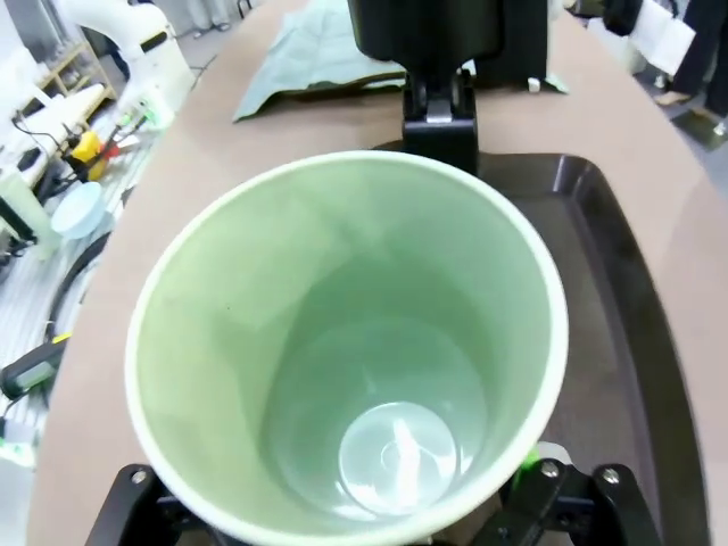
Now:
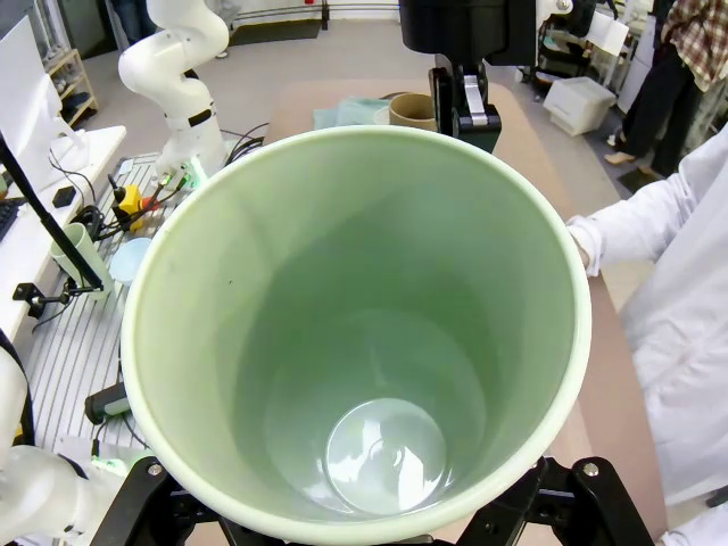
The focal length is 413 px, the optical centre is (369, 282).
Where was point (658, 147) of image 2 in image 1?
[708, 88]
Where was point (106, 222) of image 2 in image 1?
[63, 176]
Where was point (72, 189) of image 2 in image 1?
[37, 150]
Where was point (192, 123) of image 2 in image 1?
[146, 48]
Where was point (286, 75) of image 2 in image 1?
hidden
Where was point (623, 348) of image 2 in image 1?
out of view
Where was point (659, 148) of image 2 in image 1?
[710, 88]
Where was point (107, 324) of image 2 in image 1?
[47, 286]
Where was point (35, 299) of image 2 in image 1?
out of view
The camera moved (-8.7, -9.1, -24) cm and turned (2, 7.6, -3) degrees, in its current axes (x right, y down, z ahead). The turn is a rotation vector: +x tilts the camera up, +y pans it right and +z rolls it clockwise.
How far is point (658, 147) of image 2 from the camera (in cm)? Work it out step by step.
Same point in image 1: (708, 88)
Lens distortion: too large to triangulate
Estimated depth ≈ 200.1 cm
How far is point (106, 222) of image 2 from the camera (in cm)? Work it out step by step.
Same point in image 1: (63, 176)
Lens distortion: too large to triangulate
Estimated depth ≈ 83.3 cm
